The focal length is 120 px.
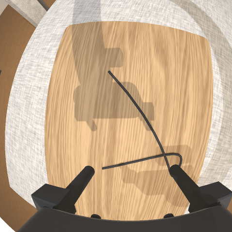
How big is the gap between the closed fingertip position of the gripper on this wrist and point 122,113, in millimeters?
122

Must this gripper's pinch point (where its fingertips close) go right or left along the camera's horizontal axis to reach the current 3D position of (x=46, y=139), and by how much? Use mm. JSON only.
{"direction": "left", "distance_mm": 181}

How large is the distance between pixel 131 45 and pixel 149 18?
0.324ft

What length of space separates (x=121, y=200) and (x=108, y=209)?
0.166 ft

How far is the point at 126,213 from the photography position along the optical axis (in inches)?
8.89

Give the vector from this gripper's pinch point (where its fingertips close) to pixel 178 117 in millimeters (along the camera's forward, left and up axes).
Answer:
(87, -103, 58)

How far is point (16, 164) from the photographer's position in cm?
27.4

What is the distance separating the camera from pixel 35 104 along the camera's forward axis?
10.00 inches

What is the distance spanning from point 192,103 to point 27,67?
1.391ft

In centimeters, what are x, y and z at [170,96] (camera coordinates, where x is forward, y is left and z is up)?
(20.9, -10.2, 3.8)

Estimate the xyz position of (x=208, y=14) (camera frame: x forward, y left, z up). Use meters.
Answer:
(0.185, -0.262, 0.306)

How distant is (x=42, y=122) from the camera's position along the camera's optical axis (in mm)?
251

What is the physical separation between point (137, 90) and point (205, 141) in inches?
7.18

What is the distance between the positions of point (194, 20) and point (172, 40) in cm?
12.1

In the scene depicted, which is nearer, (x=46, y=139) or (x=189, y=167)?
(x=189, y=167)

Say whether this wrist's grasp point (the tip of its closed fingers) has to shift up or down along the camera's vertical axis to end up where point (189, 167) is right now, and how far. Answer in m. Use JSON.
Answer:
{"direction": "down", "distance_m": 0.048}

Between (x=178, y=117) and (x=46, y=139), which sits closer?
(x=178, y=117)

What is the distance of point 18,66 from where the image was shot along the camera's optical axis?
26.6 cm

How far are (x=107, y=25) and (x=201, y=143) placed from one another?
0.337 meters

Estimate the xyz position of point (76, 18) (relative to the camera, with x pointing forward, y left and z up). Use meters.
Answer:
(0.238, 0.114, 0.260)

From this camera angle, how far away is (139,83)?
0.217 meters

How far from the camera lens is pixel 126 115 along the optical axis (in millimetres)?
221

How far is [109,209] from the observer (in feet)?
0.758

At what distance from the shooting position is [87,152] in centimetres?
23.4
